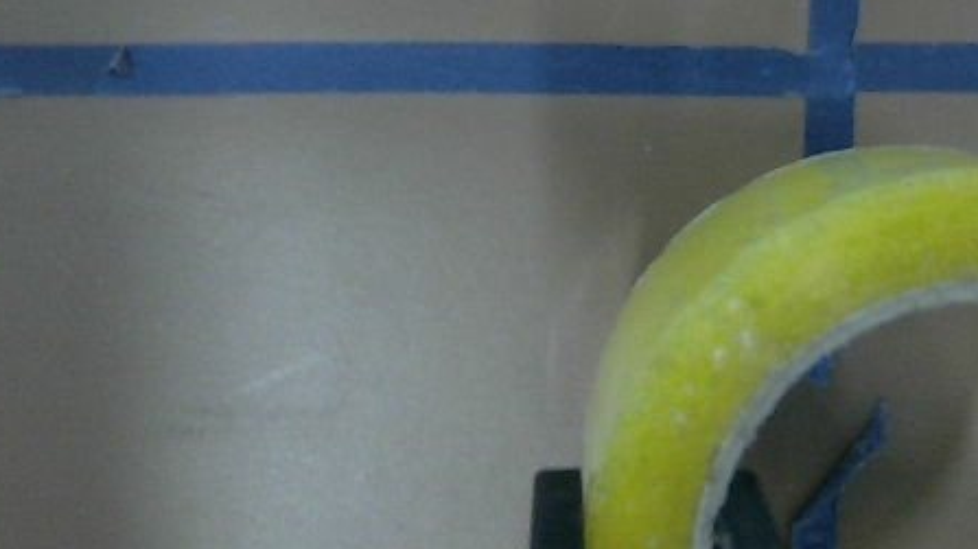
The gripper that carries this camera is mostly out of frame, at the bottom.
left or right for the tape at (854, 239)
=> Should be right.
